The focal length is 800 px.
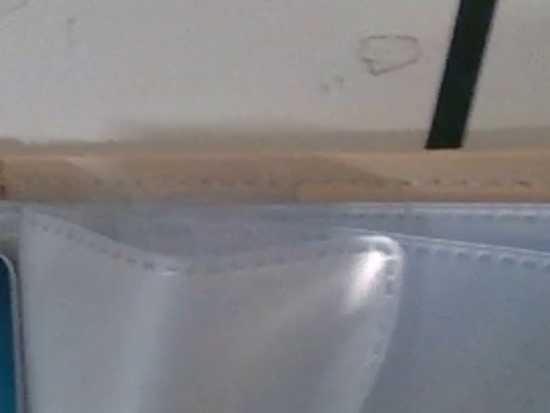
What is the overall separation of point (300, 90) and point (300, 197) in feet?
0.040

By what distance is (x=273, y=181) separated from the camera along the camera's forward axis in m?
0.095

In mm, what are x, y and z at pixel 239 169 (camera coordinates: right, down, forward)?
(-4, -4, 96)

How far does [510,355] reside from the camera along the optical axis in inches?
3.20

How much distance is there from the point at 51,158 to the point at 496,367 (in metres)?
0.063

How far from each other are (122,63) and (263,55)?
1.9 centimetres

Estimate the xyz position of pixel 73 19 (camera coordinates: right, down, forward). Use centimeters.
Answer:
(-2.6, -2.4, 10.5)

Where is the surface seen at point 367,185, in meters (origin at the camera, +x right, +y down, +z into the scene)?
(0.010, -0.002, 0.090)

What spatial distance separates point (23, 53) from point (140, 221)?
3.3cm

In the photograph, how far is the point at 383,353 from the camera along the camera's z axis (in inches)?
3.37

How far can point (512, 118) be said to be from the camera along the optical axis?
3.32 inches

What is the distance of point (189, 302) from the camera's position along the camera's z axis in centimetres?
8.6

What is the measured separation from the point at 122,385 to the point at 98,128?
0.035 metres

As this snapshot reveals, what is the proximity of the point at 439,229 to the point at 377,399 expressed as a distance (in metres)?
0.020

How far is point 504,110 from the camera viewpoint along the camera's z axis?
0.085m

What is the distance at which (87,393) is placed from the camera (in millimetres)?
89

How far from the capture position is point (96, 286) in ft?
0.288

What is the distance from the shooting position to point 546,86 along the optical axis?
0.273 feet
